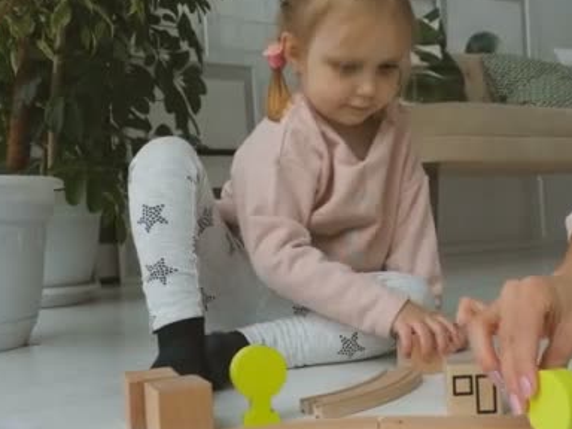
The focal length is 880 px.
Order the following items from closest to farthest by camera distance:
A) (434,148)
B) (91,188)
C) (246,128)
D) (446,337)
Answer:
1. (446,337)
2. (91,188)
3. (434,148)
4. (246,128)

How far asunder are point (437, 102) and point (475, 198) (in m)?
0.75

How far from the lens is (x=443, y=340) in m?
0.87

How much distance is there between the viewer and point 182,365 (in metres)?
0.84

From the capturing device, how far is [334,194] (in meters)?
1.02

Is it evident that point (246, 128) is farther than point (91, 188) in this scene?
Yes

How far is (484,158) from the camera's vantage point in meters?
2.00

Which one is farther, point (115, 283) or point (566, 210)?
point (566, 210)

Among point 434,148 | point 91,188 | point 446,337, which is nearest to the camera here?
point 446,337

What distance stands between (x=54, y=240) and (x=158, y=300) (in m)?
0.94

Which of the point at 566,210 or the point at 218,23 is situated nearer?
the point at 218,23

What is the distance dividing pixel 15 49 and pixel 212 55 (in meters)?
0.80

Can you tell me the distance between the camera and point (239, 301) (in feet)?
3.55

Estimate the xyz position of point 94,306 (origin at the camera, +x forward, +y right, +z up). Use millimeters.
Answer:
(1720, -372, -178)

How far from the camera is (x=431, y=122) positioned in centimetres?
198

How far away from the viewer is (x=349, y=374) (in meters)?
0.93

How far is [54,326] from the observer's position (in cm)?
142

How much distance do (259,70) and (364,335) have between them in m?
1.48

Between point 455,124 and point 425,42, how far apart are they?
400mm

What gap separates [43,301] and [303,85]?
87cm

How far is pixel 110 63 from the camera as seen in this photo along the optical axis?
5.59ft

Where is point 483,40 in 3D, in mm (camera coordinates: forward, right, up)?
(2783, 630, 554)

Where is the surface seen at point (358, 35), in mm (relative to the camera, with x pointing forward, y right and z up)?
(994, 82, 204)
